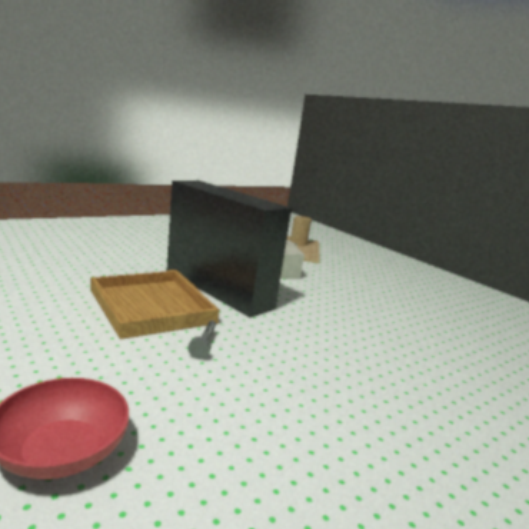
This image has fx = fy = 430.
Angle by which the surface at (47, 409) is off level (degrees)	38
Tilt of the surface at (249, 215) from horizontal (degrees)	89
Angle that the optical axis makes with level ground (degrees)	19
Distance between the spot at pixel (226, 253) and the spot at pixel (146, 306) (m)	0.148
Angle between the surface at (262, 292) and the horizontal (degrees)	90
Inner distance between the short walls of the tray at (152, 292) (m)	0.153
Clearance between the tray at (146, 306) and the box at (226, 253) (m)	0.017
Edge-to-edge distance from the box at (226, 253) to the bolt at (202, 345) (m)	0.079
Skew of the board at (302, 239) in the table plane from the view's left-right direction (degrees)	84
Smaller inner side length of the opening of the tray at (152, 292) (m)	0.134
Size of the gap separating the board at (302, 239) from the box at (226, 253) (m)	0.224
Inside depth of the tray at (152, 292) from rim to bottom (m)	0.018
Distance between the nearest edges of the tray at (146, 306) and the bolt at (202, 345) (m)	0.018
